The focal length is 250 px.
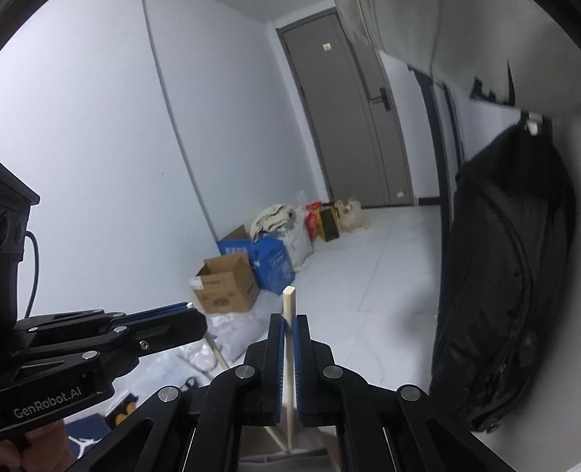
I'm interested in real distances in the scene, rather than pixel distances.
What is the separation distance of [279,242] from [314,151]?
4.301 ft

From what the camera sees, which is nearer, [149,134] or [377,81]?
[149,134]

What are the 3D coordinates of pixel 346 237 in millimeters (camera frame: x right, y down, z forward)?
(418, 9, 1842)

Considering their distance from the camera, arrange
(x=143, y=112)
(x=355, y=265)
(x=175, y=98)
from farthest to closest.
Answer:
(x=355, y=265) > (x=175, y=98) > (x=143, y=112)

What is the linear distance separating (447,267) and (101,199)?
1.16 meters

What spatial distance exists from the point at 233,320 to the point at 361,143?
1854 millimetres

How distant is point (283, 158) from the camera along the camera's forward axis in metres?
2.00

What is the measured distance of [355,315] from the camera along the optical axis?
1057 millimetres

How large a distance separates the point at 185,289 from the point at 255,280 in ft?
1.20

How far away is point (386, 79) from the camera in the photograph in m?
1.70

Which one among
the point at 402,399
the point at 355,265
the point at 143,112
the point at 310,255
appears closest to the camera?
the point at 402,399

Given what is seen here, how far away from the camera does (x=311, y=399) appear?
0.07 meters

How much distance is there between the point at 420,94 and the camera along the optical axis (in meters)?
1.61

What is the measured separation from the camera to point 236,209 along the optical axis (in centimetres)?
150.4

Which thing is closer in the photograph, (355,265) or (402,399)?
(402,399)

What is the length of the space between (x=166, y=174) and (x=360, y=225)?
4.700 ft

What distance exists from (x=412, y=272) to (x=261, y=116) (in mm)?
1524

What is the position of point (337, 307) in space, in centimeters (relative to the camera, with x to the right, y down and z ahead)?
(22.5, 34.0, 114.1)

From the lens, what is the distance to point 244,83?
160.9 centimetres

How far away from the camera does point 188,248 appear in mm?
1186

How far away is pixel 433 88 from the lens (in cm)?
51.9

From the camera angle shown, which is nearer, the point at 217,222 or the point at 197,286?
the point at 197,286

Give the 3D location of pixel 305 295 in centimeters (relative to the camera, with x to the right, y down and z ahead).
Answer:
(8.2, 32.0, 130.4)
